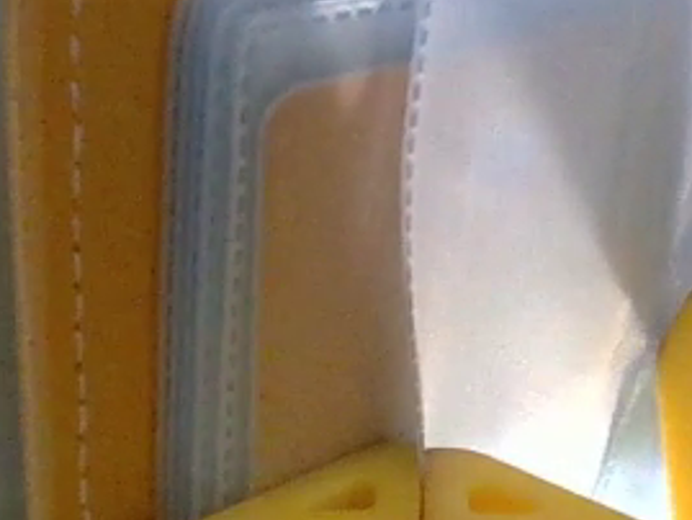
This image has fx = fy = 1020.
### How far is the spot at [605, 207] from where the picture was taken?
10.4 centimeters

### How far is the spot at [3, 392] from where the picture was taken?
7.9 centimeters

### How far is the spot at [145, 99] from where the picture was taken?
6.8 centimeters

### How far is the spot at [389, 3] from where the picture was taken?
7.5 centimeters

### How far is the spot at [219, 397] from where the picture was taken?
7.8 centimeters

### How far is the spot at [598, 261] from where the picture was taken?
10.8 centimeters

